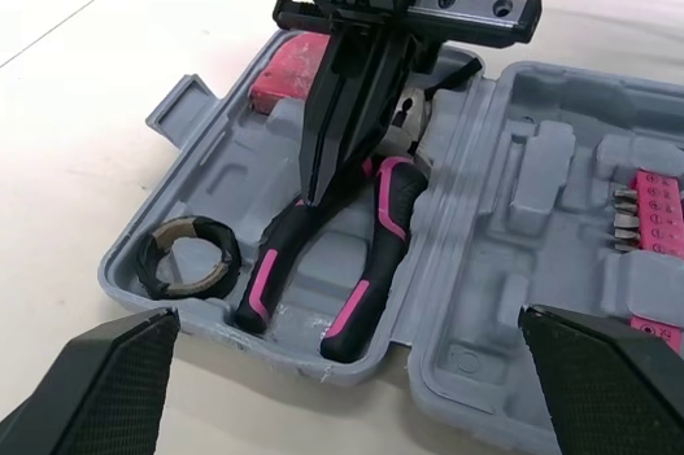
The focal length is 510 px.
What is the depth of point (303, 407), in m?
0.18
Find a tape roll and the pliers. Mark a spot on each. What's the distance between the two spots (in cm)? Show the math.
Tape roll: at (155, 246), depth: about 21.7 cm
Pliers: at (400, 183), depth: about 21.9 cm
Gap across the image: about 10.9 cm
Depth gap = 21.9 - 21.7 = 0.2 cm
Distance = sqrt(gap across the image^2 + depth gap^2) = sqrt(10.9^2 + 0.2^2) = 10.9 cm
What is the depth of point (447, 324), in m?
0.18
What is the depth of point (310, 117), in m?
0.21
